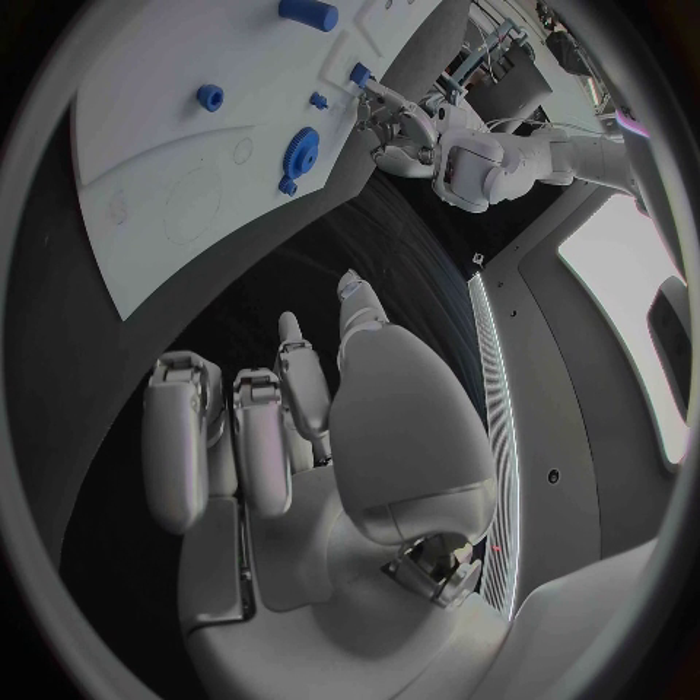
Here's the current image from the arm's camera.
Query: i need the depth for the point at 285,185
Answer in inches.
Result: About 8.7in
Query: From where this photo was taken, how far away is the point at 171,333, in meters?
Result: About 0.196m
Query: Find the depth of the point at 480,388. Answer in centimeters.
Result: About 157.8cm
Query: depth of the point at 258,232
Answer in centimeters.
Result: About 27.6cm
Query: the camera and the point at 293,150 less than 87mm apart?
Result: No
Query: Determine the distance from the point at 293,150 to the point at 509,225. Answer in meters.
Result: About 3.236m
